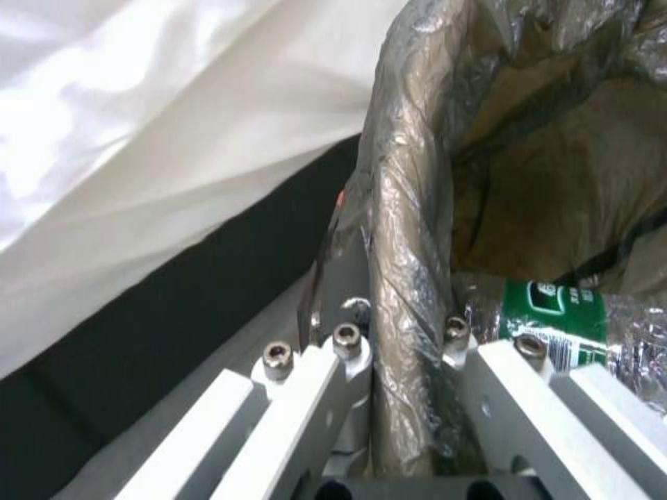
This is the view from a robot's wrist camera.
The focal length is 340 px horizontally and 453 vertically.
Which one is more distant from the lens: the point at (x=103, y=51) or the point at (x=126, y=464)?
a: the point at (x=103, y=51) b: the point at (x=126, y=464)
b
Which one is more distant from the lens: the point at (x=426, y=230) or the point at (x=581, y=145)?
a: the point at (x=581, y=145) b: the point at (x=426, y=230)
a
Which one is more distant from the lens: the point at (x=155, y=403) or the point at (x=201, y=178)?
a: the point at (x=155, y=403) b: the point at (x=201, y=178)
a
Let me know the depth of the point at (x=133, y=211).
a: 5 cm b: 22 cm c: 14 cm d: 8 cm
b
